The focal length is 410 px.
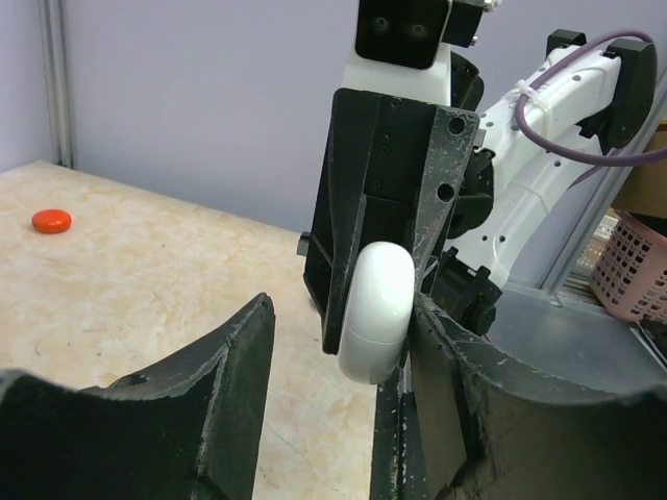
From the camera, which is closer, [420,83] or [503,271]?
[420,83]

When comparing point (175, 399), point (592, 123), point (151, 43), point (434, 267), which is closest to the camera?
point (175, 399)

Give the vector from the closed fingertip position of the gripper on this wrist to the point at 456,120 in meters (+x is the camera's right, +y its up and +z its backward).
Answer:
(0.054, 0.080, -0.040)

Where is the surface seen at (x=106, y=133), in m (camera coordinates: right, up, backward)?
(-0.467, 0.235, -0.812)

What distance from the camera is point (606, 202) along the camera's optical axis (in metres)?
0.718

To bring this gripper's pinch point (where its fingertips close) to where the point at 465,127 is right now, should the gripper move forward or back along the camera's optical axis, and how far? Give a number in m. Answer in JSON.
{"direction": "forward", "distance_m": 0.040}

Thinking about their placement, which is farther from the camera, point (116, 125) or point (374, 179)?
point (116, 125)

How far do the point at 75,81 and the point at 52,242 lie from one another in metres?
0.382

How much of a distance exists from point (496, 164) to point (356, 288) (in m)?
0.269

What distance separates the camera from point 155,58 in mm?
731

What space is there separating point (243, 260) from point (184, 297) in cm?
13.1

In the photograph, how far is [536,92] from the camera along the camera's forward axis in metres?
0.372

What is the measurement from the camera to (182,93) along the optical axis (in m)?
0.750

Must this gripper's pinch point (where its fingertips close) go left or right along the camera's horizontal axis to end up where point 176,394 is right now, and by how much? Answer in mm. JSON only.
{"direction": "left", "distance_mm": 26}

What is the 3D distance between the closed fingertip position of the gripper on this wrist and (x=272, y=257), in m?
0.546

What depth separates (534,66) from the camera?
65.2cm

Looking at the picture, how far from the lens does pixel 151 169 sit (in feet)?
2.720

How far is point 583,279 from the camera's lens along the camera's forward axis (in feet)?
2.857

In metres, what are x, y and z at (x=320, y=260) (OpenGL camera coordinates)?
(-0.010, -0.005, -0.216)

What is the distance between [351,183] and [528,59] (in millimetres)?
621

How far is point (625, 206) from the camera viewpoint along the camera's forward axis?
0.729m

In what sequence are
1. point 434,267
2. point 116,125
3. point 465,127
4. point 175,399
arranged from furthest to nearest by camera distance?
point 116,125 > point 434,267 > point 465,127 > point 175,399

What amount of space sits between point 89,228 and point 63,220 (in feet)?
0.122

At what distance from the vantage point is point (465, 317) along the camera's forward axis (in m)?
0.465

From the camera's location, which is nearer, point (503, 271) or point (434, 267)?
point (434, 267)

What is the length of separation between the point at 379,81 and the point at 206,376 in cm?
17.4

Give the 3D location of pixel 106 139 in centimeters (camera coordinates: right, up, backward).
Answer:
(-46.9, 22.6, -81.6)
